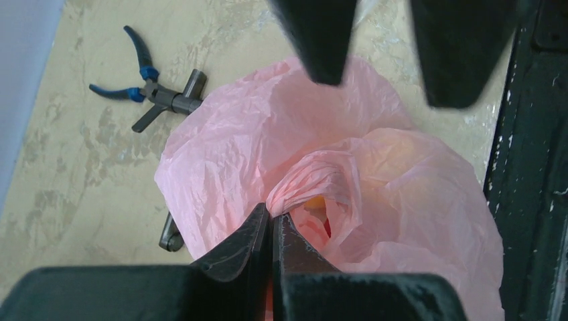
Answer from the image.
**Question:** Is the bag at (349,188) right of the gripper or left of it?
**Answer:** Right.

